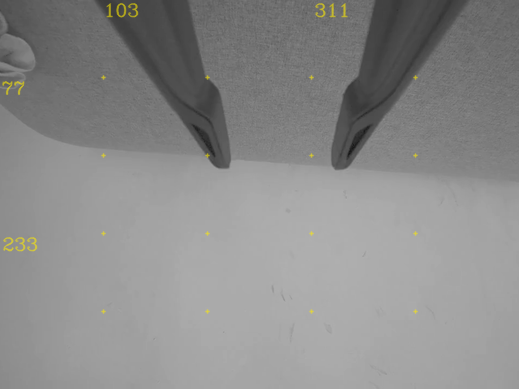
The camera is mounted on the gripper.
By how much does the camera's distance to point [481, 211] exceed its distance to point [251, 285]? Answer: 10 cm
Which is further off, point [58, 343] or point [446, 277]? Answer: point [446, 277]
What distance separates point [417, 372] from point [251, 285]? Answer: 32 cm
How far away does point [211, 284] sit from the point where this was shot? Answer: 48 cm
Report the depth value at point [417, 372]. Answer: 43 cm
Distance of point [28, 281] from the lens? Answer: 46 cm
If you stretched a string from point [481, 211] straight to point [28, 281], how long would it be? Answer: 92 cm
